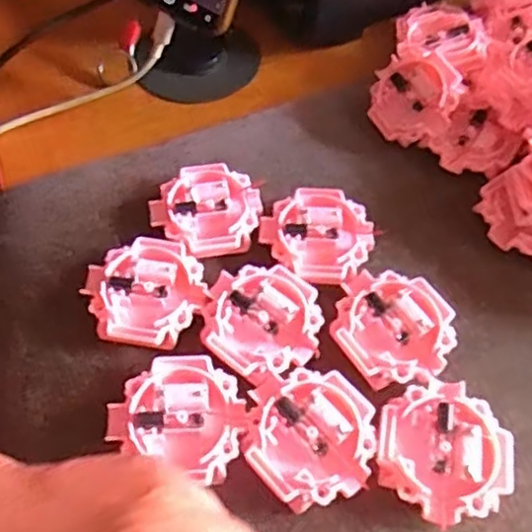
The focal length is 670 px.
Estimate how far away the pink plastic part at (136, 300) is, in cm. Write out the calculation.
Edges: (81, 292), (206, 292)
Physical size: about 5.9 cm
Size in the image = 206 - 81 = 125 px
Depth = focal length * physical size / size in the image = 670 * 5.9 / 125 = 31.6 cm
